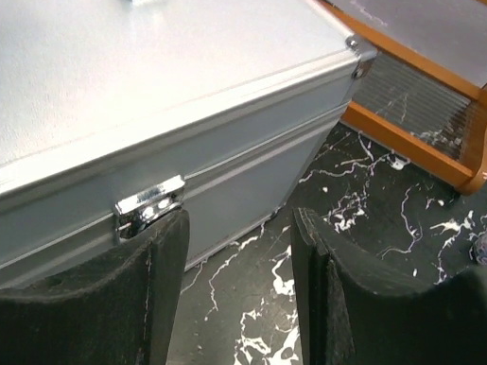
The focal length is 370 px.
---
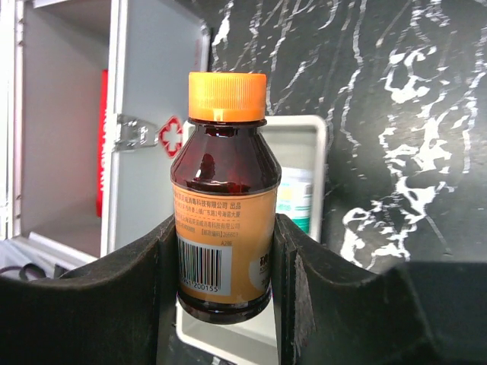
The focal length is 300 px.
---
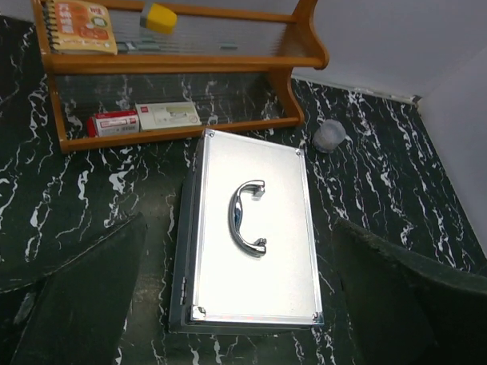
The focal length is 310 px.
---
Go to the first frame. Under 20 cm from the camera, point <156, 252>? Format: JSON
{"value": true}
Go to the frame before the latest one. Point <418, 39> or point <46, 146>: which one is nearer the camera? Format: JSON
{"value": "point <418, 39>"}
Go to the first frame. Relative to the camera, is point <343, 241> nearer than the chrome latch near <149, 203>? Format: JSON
{"value": true}
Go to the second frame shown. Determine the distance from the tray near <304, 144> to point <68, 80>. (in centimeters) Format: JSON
{"value_cm": 27.9}
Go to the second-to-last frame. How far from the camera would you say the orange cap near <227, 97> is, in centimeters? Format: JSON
{"value_cm": 10.1}
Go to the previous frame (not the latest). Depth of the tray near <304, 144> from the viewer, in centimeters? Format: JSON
{"value_cm": 27.7}
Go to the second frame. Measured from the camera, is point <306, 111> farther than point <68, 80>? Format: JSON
{"value": false}
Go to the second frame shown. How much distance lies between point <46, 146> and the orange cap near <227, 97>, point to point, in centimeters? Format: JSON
{"value_cm": 31.6}
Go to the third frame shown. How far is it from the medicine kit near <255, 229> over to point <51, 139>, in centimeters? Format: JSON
{"value_cm": 38.0}
